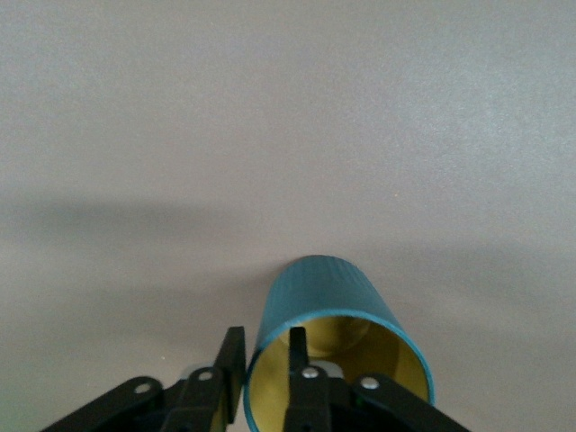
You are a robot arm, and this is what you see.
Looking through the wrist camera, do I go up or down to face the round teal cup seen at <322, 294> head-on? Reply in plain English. Up, in the camera frame.
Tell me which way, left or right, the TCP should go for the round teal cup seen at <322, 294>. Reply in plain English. The answer is right.
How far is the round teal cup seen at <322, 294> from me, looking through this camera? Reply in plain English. That's 0.164 m.
